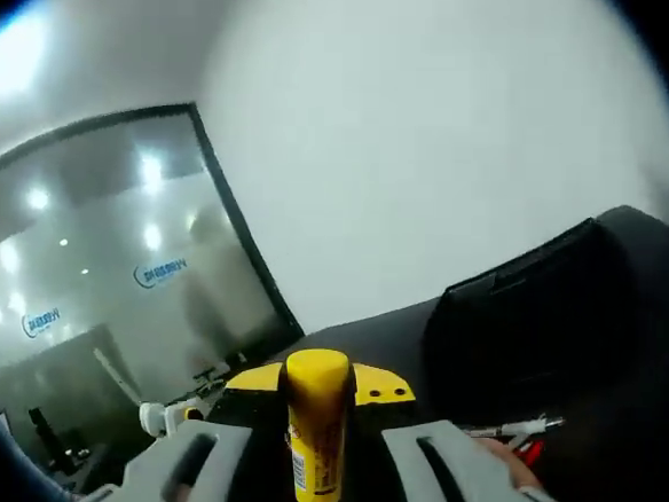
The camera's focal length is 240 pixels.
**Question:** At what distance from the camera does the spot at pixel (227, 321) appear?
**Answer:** Close to 91.5 cm.

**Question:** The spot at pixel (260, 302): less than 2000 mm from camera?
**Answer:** Yes.

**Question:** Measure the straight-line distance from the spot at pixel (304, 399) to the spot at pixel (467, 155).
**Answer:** Roughly 53.6 cm.

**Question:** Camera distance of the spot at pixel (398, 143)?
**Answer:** I'd say 53.6 cm.

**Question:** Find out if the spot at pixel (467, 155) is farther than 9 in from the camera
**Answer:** Yes.

